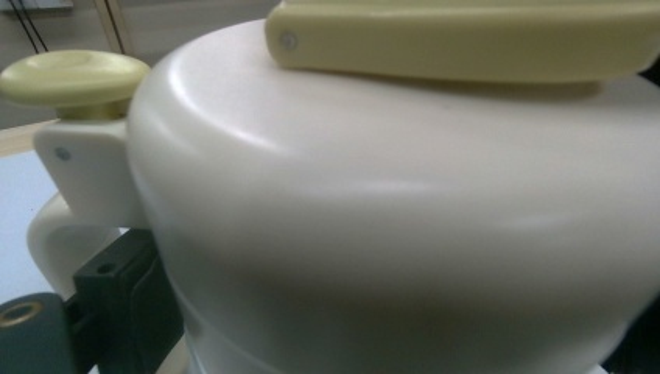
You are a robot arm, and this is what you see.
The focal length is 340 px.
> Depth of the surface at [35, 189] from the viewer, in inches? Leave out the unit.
8.0
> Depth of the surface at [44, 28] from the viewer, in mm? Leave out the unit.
1004
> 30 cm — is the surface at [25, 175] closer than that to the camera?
Yes
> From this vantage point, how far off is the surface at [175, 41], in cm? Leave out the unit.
126.4
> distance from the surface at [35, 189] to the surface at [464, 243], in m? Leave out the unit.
0.254
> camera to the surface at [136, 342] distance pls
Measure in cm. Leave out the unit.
6.0
